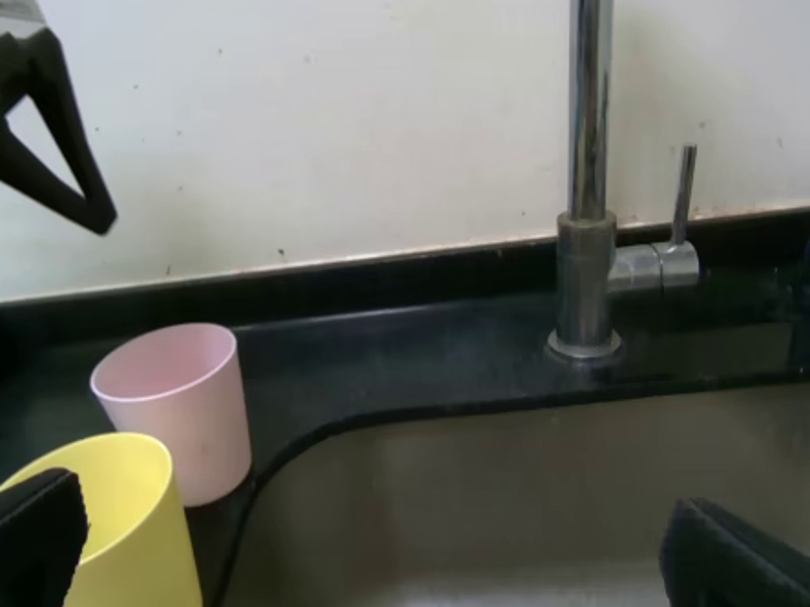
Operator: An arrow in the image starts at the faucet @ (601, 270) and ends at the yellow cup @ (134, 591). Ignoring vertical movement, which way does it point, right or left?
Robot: Left.
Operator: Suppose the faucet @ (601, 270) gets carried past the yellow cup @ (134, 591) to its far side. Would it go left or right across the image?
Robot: Left.
